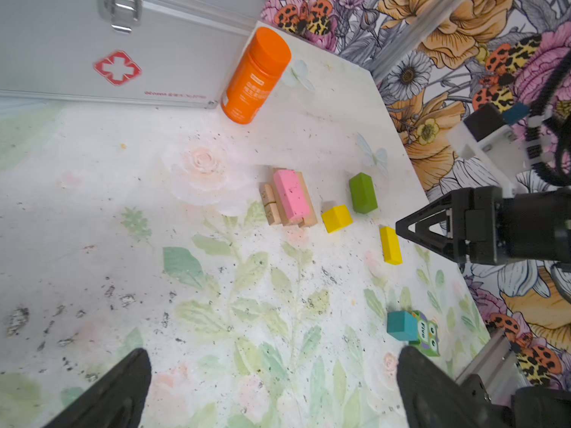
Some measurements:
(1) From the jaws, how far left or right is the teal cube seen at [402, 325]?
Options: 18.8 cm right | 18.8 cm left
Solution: 18.8 cm right
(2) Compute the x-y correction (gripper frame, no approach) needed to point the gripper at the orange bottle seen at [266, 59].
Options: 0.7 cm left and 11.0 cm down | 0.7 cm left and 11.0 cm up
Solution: 0.7 cm left and 11.0 cm up
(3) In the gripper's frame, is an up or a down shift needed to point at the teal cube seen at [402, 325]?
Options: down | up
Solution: down
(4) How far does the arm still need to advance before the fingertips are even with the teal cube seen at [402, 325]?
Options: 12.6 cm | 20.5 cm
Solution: 20.5 cm
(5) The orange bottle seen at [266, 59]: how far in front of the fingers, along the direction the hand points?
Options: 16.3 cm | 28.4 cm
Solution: 28.4 cm
